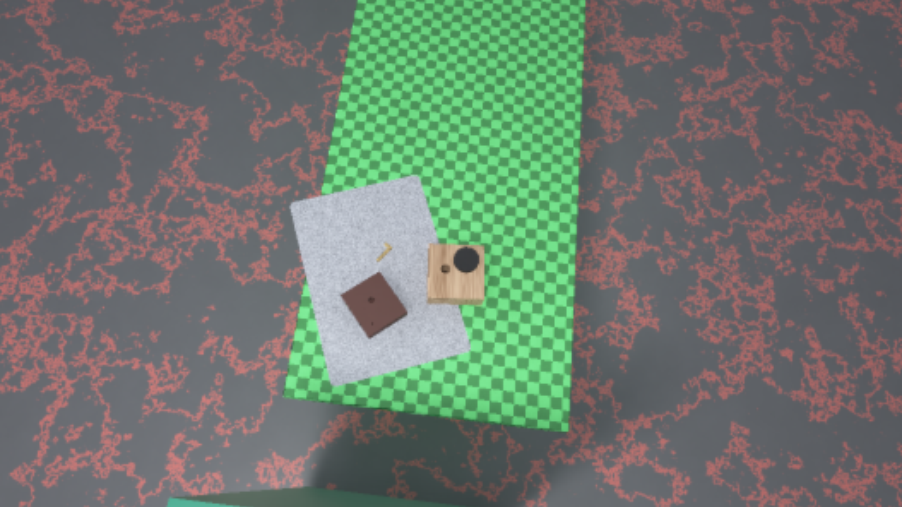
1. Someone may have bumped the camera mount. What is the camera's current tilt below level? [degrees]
67
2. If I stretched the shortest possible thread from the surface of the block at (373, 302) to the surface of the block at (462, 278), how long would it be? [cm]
4.8
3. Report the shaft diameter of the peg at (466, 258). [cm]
5.3
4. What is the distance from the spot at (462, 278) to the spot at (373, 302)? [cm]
18.9
